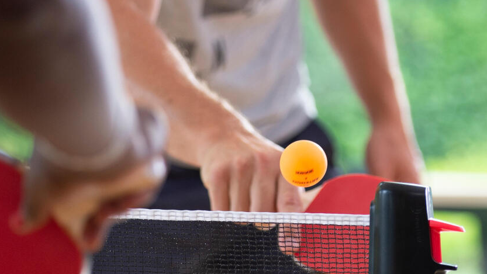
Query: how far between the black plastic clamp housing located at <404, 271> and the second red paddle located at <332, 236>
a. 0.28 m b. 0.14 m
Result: b
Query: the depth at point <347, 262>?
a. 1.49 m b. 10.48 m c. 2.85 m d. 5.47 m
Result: a
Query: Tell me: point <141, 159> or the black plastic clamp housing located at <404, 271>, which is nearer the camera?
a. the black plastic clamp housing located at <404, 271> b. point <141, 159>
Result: b
